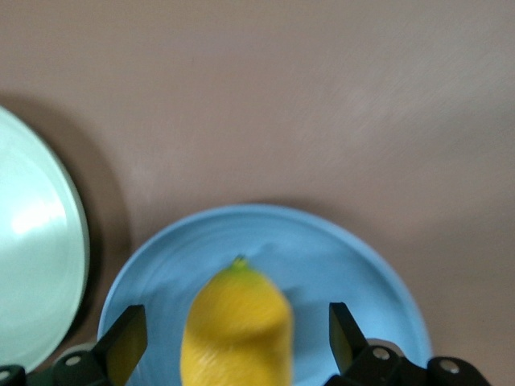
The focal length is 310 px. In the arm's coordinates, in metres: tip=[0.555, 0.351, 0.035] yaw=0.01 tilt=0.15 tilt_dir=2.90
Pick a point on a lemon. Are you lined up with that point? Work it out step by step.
Lemon: at (237, 330)
Where the gripper would land: (238, 307)
Offset right in the image ~ 0.002 m
Offset up in the image ~ -0.008 m
Image right, in the arm's axes = (cos(yaw), sin(yaw)) = (cos(0.01), sin(0.01)) = (1.000, 0.010)
Image up, in the arm's axes = (-sin(yaw), cos(yaw)) = (-0.010, 1.000)
Move = offset right * image right + offset up * image up = 0.002 * (1.000, 0.010) + (-0.008) * (-0.010, 1.000) = (0.002, -0.008) m
Goal = tip + move = (0.555, 0.351) + (0.002, -0.008) = (0.557, 0.343) m
Distance to move = sqrt(0.002**2 + (-0.008)**2) = 0.008 m
Lined up (within 0.02 m)? 0.008 < 0.02, so yes
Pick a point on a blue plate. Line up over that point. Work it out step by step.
Blue plate: at (338, 257)
Where the gripper would land: (238, 307)
Offset right in the image ~ 0.054 m
Offset up in the image ~ 0.019 m
Image right, in the arm's axes = (cos(yaw), sin(yaw)) = (cos(0.01), sin(0.01)) = (1.000, 0.010)
Image up, in the arm's axes = (-sin(yaw), cos(yaw)) = (-0.010, 1.000)
Move = offset right * image right + offset up * image up = 0.054 * (1.000, 0.010) + 0.019 * (-0.010, 1.000) = (0.054, 0.020) m
Goal = tip + move = (0.555, 0.351) + (0.054, 0.020) = (0.609, 0.371) m
Distance to move = sqrt(0.054**2 + 0.020**2) = 0.058 m
Lined up already (within 0.02 m)? 0.058 >= 0.02, so no
